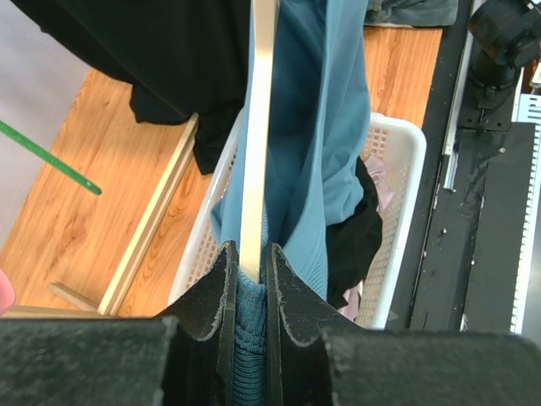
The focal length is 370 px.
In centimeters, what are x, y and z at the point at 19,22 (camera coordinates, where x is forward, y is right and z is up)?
(63.3, -45.0, 32.4)

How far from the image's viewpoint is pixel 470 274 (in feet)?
1.653

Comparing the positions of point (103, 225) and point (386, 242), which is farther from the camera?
point (103, 225)

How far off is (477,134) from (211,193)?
0.410m

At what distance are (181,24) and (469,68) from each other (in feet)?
1.514

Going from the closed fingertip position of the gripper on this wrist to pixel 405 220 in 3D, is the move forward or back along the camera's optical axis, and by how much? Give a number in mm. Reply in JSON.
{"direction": "forward", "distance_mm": 295}

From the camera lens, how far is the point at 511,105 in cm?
56.4

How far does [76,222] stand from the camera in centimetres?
67.4

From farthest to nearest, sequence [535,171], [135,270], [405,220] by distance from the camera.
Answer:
[135,270] > [535,171] > [405,220]

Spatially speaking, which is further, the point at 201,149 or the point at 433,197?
the point at 201,149

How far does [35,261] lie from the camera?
26.20 inches

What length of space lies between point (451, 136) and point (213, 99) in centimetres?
37.1

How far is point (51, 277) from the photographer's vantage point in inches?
25.51

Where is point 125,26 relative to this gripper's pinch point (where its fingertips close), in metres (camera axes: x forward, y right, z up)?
(0.299, -0.174, 0.241)

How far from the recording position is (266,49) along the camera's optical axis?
0.392ft

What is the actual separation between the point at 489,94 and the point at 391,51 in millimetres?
177

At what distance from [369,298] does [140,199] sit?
0.435 meters

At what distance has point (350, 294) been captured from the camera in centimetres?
44.8

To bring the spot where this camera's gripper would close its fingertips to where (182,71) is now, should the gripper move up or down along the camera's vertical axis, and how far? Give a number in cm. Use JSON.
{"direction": "up", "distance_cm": 20.3}

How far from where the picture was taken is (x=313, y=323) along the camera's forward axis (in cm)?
7.3

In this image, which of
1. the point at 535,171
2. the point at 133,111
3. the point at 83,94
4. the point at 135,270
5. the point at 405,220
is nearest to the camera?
the point at 405,220

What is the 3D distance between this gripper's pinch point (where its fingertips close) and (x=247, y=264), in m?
0.037

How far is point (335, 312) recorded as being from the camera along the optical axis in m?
0.081

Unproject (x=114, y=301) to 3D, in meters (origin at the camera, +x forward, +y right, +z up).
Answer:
(0.579, -0.254, -0.159)

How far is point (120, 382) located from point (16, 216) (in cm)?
84.2

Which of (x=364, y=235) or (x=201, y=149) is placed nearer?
(x=364, y=235)

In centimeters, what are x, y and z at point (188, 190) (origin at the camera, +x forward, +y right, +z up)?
(64.4, -14.6, 2.1)
